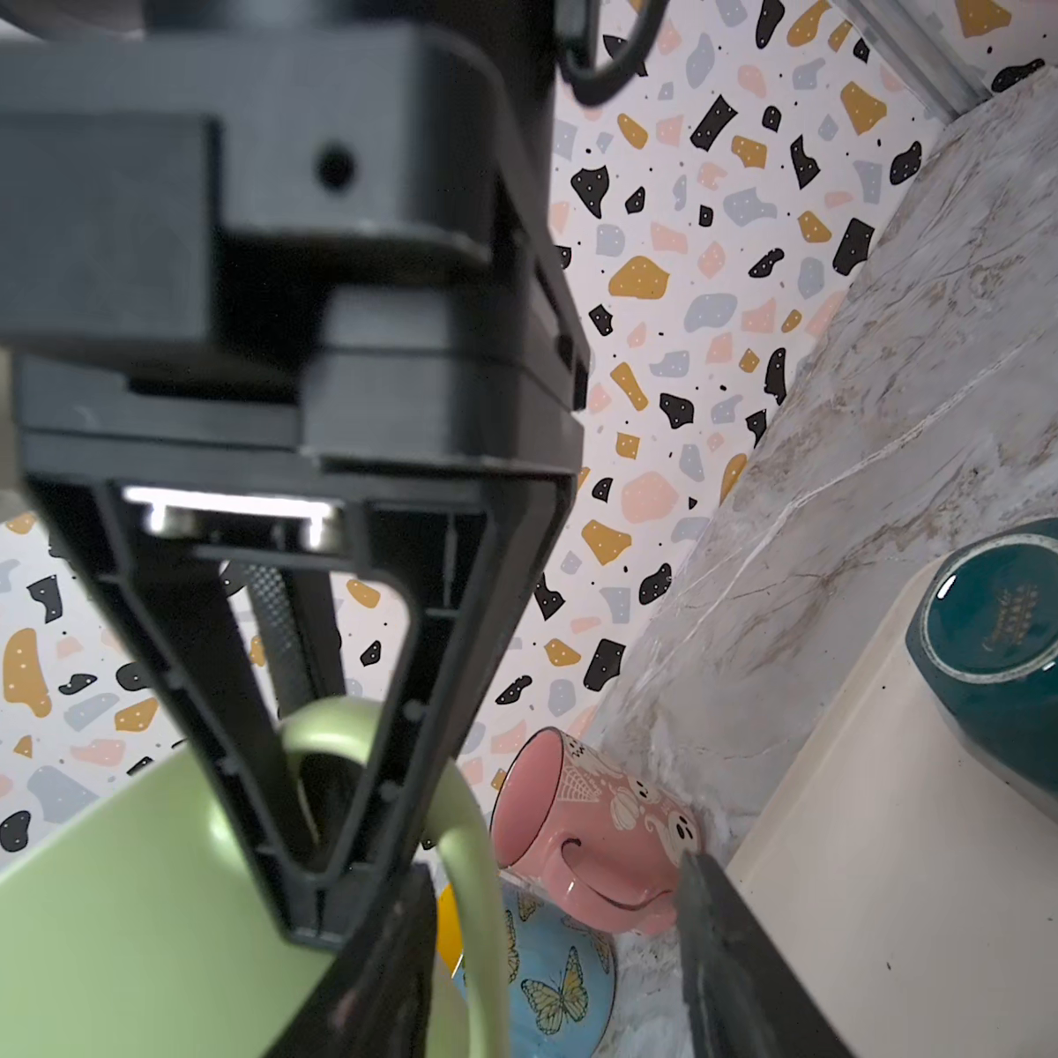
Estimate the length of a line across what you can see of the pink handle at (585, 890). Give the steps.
True size ≈ 5.9 cm
Edges: (547, 860), (633, 929)
Size in pixels = √((633 - 547)² + (929 - 860)²) = 110 px
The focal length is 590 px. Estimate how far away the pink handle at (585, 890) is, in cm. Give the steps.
Depth = focal length · true size / size in pixels = 590 · 5.9 / 110 = 31.6 cm
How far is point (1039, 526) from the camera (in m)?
0.176
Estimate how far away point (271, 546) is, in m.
0.085
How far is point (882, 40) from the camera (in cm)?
60.9
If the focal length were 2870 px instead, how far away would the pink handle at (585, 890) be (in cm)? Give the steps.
Depth = focal length · true size / size in pixels = 2870 · 5.9 / 110 = 153.9 cm
